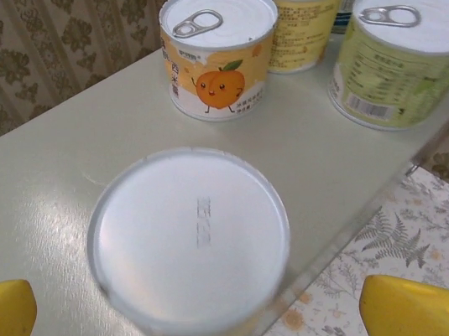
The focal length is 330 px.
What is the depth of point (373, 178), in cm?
19.9
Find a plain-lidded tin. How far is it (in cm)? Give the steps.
Position in the image: (188, 238)
Opposite edges: (121, 174), (261, 313)
Span in pixels = sqrt((261 - 121)^2 + (313 - 174)^2) = 197 px
Physical span ≈ 7.6 cm
Distance from the camera = focal length * physical span / span in pixels = 330 * 7.6 / 197 = 12.7 cm
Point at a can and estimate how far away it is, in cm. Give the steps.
Position in the image: (216, 26)
Opposite edges: (162, 51), (269, 51)
Span in pixels = 269 - 162 = 107 px
Physical span ≈ 7.0 cm
Distance from the camera = focal length * physical span / span in pixels = 330 * 7.0 / 107 = 21.6 cm
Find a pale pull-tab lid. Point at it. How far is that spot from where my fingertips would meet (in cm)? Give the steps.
Where the fingertips would meet: pixel (197, 293), depth ≈ 9.3 cm
Pale pull-tab lid: pixel (188, 28), depth ≈ 20.2 cm
Ahead = object depth - fingertip depth = 20.2 - 9.3 = 10.9 cm
Right of the fingertips ≈ -0.5 cm
Down from the fingertips ≈ -12.2 cm
Straight-line distance = sqrt(ahead^2 + right^2 + down^2) = sqrt(10.9^2 + (-0.5)^2 + (-12.2)^2) = 16.4 cm
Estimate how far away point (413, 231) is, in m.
0.540
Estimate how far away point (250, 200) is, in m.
0.128
